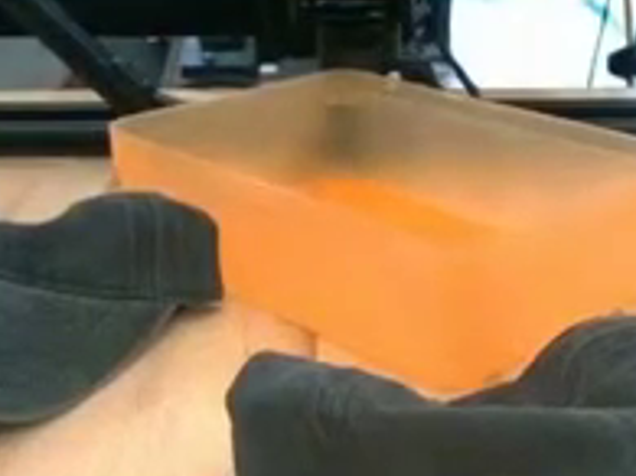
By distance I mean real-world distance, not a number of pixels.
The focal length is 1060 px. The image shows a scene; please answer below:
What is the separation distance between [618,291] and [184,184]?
21.7cm

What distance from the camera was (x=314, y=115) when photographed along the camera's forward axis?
669 millimetres

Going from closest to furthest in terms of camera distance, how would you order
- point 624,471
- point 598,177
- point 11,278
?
1. point 624,471
2. point 11,278
3. point 598,177

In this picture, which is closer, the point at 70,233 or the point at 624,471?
the point at 624,471

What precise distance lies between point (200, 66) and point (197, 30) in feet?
0.14

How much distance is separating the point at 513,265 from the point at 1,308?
0.701ft

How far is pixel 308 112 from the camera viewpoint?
0.66 metres

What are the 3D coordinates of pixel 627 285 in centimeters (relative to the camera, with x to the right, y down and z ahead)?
(14.8, 2.4, 51.4)

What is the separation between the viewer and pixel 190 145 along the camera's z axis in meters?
0.61

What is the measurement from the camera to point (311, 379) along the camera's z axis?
348 millimetres

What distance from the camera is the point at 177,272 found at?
0.50 metres

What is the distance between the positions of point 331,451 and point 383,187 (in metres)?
0.35

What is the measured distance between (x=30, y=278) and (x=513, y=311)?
20.9 cm

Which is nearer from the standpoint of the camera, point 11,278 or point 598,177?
point 11,278

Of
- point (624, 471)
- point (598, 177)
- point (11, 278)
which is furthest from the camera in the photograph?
point (598, 177)

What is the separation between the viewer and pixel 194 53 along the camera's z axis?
1077mm

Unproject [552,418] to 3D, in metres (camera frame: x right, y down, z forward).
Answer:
(0.070, 0.054, 0.316)

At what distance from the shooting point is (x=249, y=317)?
0.51 metres

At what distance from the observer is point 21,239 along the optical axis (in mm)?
468

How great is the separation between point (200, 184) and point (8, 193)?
214mm

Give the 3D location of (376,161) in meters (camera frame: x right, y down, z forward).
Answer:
(0.036, -0.046, 0.669)

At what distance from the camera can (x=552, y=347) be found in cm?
39.9
